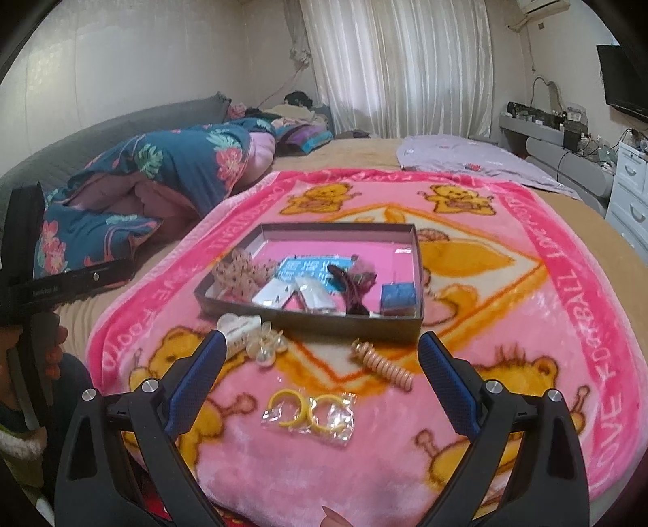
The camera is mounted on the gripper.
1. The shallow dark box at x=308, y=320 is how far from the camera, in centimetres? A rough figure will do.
27 cm
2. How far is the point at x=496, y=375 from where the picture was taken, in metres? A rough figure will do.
0.19 m
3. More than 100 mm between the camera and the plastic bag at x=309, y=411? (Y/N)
Y
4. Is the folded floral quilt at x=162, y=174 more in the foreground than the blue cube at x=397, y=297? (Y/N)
N
